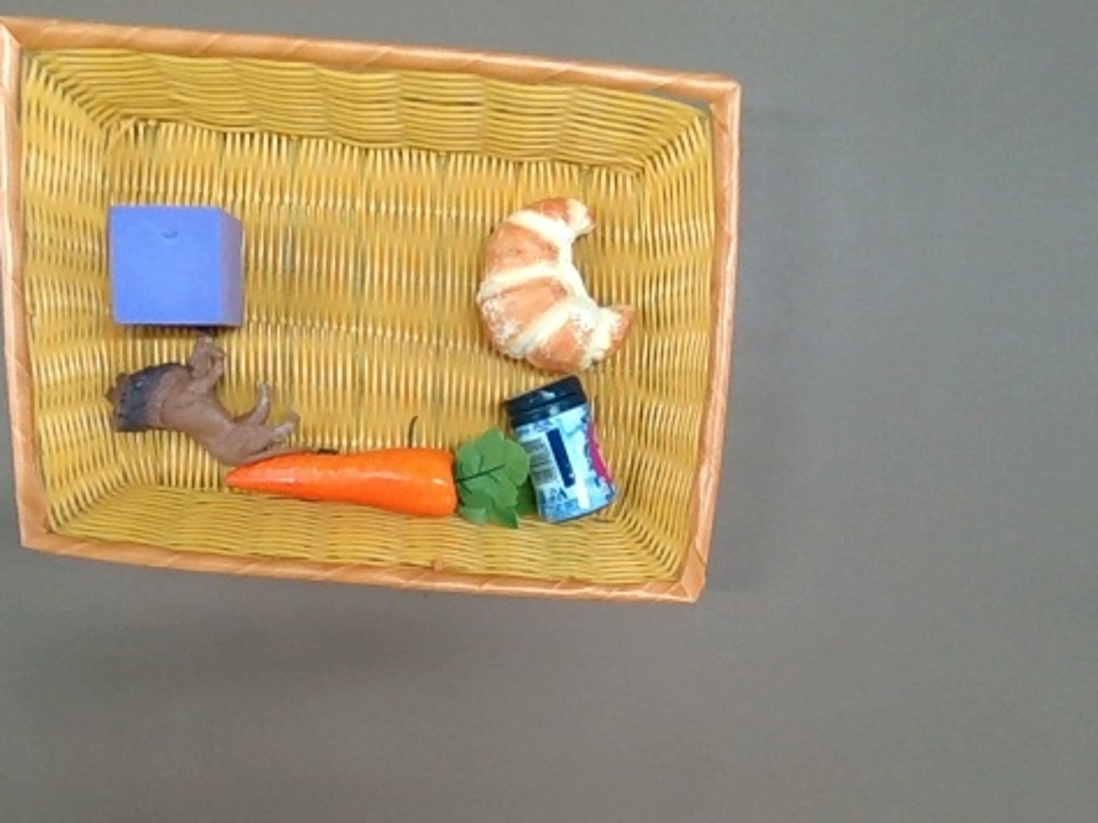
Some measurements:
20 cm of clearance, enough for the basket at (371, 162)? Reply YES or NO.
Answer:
NO
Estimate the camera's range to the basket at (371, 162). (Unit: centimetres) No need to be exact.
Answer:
About 53 cm
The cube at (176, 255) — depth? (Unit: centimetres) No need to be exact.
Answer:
About 48 cm
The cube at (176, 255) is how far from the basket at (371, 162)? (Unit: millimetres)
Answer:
About 130 mm
